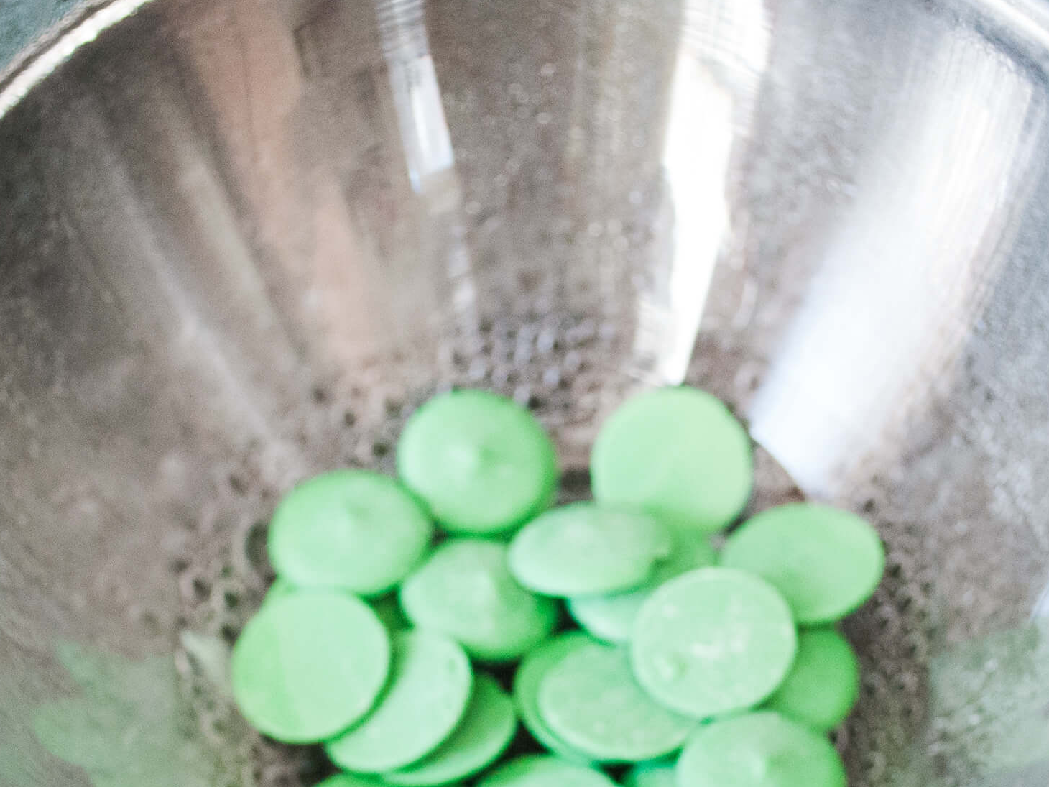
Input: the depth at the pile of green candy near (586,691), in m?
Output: 0.332 m
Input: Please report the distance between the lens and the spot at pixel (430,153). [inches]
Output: 13.7 in
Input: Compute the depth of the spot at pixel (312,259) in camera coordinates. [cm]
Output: 35.1 cm
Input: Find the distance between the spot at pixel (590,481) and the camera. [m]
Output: 0.366 m
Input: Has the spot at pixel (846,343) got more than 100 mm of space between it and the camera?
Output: Yes
